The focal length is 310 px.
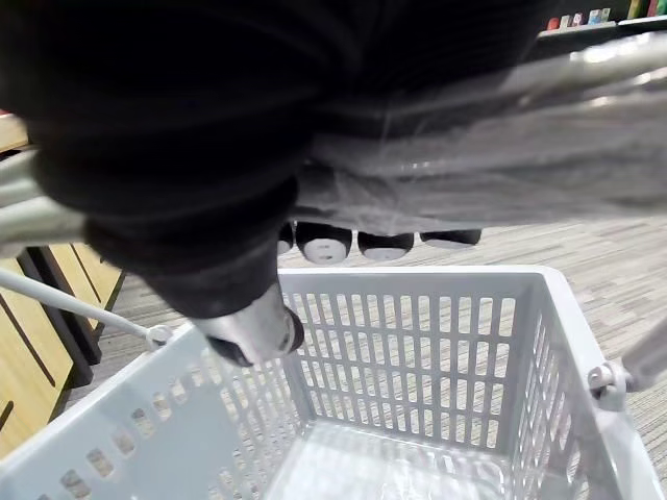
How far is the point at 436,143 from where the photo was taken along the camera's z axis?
0.204ft

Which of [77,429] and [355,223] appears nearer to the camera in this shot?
[355,223]

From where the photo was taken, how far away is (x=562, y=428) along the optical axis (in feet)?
0.576

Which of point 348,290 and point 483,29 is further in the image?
point 348,290

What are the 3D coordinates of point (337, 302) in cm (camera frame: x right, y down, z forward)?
(1.1, 3.7, 28.7)

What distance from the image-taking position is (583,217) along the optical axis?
0.233 ft

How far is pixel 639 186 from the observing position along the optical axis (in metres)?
0.062

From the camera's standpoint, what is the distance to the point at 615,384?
0.133 metres

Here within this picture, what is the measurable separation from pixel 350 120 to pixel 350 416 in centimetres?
34.0

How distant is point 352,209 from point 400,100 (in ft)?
0.085

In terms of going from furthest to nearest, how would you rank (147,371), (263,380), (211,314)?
(263,380), (147,371), (211,314)

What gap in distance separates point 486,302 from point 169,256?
0.256 metres

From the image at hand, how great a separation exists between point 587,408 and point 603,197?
0.133 metres

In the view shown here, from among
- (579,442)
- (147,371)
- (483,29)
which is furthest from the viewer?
(147,371)

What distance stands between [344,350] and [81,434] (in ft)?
0.668

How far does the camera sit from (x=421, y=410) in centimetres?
31.9

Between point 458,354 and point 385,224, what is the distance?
9.59 inches

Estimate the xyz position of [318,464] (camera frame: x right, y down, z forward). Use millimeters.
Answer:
(-7, 207, 320)

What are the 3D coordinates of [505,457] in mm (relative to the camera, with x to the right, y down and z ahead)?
(171, 186, 295)

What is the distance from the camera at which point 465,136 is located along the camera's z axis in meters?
0.060

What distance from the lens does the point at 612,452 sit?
0.126m

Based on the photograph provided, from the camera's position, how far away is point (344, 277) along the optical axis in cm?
27.6
